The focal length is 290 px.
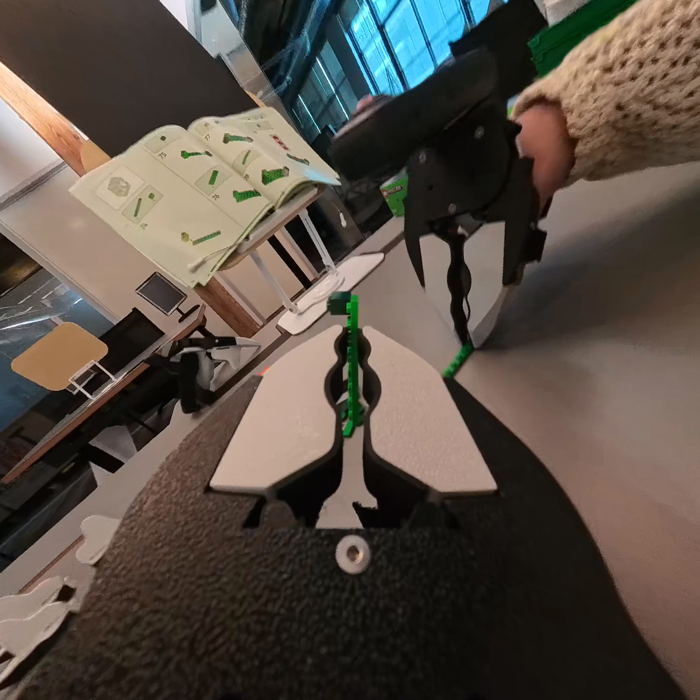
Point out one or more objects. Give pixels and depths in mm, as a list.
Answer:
- wooden post (38, 113): 1763 mm

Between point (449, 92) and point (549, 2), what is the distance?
64.8 centimetres

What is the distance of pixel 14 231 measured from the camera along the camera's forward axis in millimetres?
2816

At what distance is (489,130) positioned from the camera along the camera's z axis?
0.17 meters

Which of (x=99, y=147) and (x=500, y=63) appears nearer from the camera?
(x=99, y=147)

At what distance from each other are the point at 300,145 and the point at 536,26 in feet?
4.63

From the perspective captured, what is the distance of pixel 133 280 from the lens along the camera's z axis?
326.5 cm

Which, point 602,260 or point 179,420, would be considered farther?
point 179,420

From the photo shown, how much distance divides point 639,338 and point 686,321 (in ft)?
0.07

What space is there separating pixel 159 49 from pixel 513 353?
0.69 meters

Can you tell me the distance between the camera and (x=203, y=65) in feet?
1.63

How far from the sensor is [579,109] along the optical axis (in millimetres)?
179

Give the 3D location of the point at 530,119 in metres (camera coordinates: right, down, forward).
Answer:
(0.119, -0.153, 0.194)

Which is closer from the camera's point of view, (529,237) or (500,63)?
(529,237)

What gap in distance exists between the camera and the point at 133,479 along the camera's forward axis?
53.7 cm

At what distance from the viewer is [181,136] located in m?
0.42

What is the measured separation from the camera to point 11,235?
2.78 m

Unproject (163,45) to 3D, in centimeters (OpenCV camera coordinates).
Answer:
(-29.9, -48.8, 47.0)
